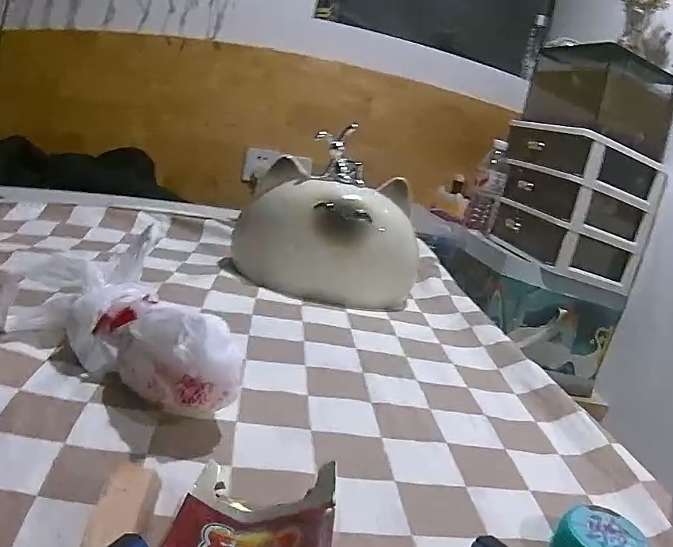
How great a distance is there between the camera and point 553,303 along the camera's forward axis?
1104 mm

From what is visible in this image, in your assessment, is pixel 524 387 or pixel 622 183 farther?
pixel 622 183

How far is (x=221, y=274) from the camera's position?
522 mm

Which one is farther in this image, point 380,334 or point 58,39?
point 58,39

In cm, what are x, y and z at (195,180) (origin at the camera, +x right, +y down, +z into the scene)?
(-35.5, -24.8, 145.9)

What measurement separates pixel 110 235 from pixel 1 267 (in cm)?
14.0

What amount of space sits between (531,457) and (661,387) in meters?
0.856

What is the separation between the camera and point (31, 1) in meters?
1.262

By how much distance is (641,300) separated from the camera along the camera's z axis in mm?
1101

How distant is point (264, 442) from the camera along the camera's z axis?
27.1 cm

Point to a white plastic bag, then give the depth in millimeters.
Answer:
(148, 342), 262 millimeters

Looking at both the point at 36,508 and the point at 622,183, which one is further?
the point at 622,183

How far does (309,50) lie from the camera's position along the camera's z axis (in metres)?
1.450

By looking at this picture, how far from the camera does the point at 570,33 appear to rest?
1.505m

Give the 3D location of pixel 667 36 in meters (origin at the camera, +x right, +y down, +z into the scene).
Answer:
(0.737, -0.583, 1.093)

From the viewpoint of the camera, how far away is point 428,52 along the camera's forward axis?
1510mm

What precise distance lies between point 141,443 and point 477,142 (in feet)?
4.872

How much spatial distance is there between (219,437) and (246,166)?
1.276 meters
